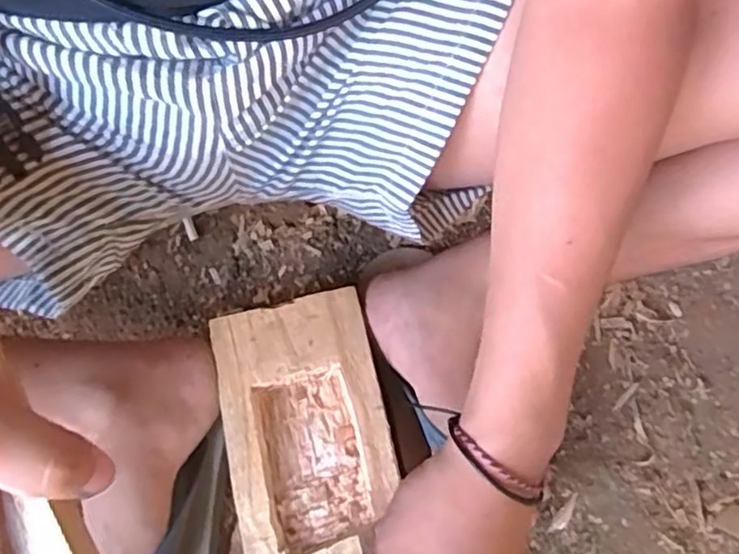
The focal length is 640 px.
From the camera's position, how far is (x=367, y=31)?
32.2cm

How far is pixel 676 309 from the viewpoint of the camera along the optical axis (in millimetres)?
551

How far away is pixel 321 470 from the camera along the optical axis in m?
0.498

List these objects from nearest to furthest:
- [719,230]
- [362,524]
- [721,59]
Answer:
[721,59], [719,230], [362,524]

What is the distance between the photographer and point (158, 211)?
0.369m

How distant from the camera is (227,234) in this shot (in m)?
0.559

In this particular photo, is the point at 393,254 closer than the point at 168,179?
No

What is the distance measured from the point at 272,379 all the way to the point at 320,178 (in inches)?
7.39

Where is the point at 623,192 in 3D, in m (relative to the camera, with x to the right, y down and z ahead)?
(0.107, -0.036, 0.262)

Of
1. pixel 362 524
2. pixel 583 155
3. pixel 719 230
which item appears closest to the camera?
pixel 583 155

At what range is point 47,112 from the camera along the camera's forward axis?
321mm

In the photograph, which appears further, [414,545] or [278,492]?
[278,492]

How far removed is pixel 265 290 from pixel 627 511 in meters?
0.344

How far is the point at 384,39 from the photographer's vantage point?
12.68 inches

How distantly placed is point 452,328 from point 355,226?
0.505 feet

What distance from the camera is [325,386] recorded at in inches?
20.12

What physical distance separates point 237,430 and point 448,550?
0.233m

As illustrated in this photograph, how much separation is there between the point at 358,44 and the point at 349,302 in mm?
227

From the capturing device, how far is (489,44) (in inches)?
12.22

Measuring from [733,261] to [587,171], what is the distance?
14.93 inches

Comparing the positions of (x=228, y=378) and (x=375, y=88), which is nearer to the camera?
(x=375, y=88)

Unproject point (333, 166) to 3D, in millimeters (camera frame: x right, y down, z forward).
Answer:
(-19, -63, 357)

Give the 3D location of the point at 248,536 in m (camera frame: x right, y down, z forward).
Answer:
(-0.082, 0.177, 0.472)
